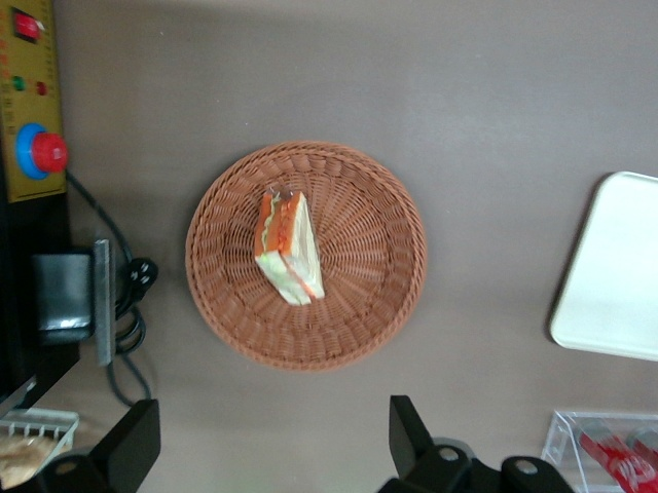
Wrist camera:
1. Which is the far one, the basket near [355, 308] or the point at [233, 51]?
basket near [355, 308]
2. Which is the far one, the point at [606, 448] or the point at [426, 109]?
point at [606, 448]
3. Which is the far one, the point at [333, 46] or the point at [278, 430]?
point at [278, 430]
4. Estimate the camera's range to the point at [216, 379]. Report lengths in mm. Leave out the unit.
573
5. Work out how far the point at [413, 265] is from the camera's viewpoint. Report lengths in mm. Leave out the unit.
502
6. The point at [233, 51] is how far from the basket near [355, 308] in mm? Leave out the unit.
357
